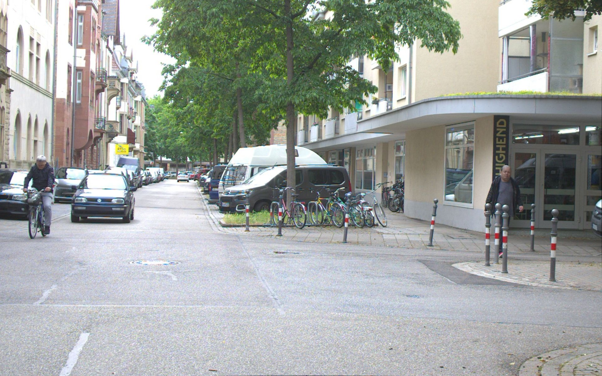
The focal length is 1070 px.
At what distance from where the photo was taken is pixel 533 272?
1667cm

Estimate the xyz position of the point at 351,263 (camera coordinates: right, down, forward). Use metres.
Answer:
(0.85, 1.26, 17.21)

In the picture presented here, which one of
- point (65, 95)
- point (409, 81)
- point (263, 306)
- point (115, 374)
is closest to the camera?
point (115, 374)

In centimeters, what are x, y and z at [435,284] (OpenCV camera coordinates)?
(185, 136, 1462)

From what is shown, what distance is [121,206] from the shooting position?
30400 mm

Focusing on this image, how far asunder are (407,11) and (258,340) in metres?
21.9

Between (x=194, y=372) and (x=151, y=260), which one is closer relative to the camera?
(x=194, y=372)

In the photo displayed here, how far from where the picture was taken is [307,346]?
8970 millimetres

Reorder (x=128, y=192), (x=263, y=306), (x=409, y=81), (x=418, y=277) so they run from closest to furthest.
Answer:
(x=263, y=306), (x=418, y=277), (x=128, y=192), (x=409, y=81)

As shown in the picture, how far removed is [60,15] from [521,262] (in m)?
42.0

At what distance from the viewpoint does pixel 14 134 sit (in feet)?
142

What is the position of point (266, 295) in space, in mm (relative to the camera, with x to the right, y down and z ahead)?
(-368, 1276, 12352)

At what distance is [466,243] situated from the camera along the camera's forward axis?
24.4 m

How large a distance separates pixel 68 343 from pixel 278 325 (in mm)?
2071

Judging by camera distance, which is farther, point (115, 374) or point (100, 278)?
point (100, 278)

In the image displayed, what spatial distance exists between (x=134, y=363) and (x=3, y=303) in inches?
160

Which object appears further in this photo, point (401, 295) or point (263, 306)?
point (401, 295)

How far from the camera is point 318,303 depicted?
1197 cm

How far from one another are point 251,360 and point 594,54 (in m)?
26.3

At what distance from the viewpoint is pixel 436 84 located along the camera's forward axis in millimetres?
42251

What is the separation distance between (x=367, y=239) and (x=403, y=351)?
15649mm

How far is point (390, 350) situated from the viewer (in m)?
9.01

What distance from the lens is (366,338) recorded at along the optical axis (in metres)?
9.63
